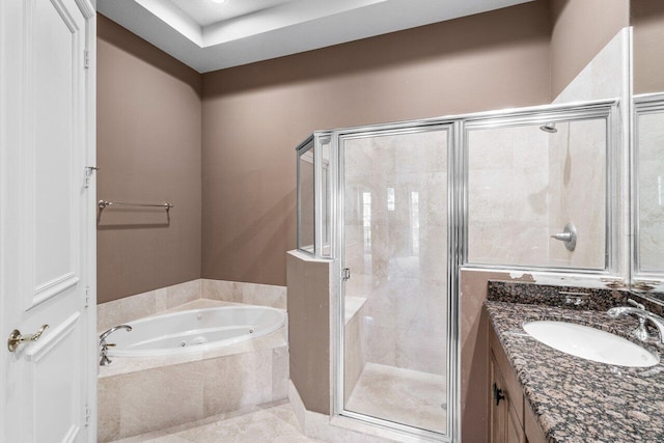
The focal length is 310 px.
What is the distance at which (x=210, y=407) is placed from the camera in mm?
1997

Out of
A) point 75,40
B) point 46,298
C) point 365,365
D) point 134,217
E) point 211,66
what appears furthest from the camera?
point 211,66

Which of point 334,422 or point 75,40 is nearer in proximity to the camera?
point 75,40

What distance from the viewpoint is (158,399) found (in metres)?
1.88

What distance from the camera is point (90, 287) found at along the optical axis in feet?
4.83

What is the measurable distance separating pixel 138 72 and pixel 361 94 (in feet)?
6.22

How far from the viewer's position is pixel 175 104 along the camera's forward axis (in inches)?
115

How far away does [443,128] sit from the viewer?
1.67 meters

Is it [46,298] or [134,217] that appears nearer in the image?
[46,298]

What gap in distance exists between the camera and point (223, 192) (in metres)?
3.13

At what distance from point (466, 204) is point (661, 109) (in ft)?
2.55

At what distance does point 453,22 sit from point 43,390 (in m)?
3.16

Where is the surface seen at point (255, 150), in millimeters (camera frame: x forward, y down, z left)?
(3000, -692, 748)

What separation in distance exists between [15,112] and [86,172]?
0.54m

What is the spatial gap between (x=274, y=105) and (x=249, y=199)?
36.9 inches

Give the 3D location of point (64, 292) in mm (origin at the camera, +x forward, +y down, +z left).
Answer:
(1254, 289, 1095)

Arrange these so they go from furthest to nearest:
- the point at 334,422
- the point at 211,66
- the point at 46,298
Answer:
1. the point at 211,66
2. the point at 334,422
3. the point at 46,298

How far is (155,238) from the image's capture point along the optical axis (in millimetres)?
2736

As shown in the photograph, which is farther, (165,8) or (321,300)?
(165,8)

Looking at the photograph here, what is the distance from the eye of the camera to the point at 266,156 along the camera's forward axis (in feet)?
9.71

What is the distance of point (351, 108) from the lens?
2.65 meters

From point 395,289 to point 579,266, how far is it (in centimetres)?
109

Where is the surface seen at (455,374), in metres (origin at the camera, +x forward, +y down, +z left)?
(1.63, 0.81, -0.66)
